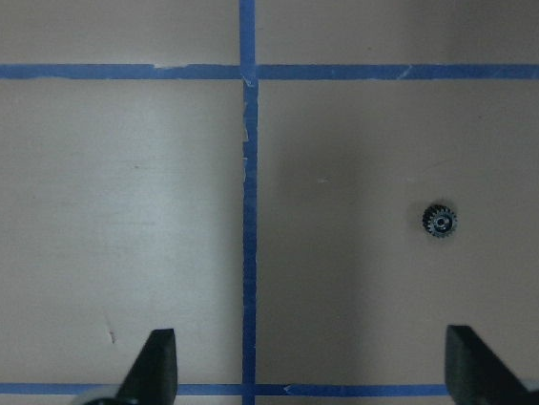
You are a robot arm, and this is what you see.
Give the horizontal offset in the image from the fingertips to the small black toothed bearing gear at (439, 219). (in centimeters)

The sideways correction needed to align the end effector with the small black toothed bearing gear at (439, 219) is 10.3 centimeters to the right.

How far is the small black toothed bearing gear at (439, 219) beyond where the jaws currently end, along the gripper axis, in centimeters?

The approach depth from the fingertips to the small black toothed bearing gear at (439, 219) is about 15.3 centimeters.

